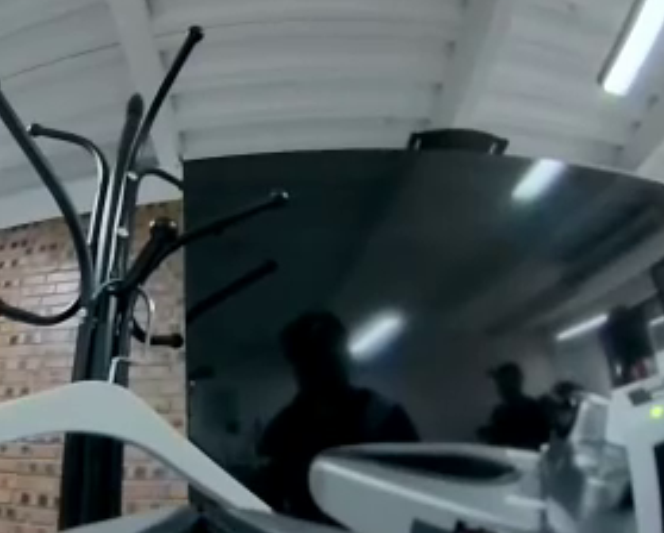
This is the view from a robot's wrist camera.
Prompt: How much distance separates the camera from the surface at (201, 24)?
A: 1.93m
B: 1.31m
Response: B

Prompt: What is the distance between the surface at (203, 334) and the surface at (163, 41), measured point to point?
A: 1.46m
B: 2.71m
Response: A

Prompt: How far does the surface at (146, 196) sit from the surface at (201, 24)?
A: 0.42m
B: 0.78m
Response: B

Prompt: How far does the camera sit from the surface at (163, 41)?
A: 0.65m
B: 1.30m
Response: B

